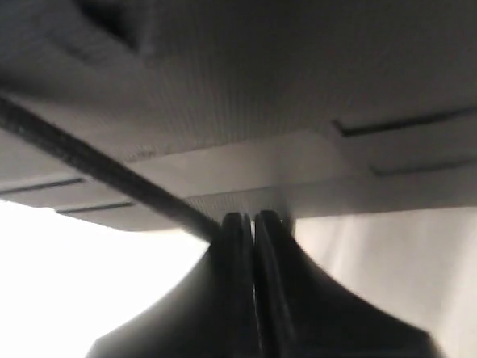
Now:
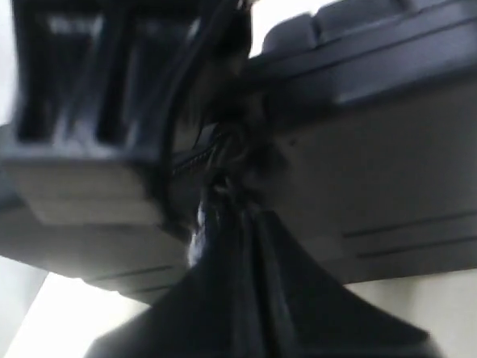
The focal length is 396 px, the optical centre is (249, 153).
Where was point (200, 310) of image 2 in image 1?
on the gripper
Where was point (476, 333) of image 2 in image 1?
out of view
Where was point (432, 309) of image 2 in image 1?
out of view
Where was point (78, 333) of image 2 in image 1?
[44, 251]
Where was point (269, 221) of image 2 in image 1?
on the gripper
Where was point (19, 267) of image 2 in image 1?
out of view
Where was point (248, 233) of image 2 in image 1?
on the gripper
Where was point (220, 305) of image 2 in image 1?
on the gripper
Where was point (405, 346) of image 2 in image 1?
on the gripper
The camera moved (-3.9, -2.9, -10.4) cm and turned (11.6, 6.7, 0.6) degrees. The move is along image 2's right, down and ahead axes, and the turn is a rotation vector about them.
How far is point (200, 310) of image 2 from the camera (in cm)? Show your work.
Same point in image 1: it moves with the camera, so can't triangulate
Depth by eye ≈ 6.6 cm
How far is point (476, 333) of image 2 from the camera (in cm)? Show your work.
Same point in image 1: out of view, so can't triangulate
Depth by eye ≈ 26.0 cm
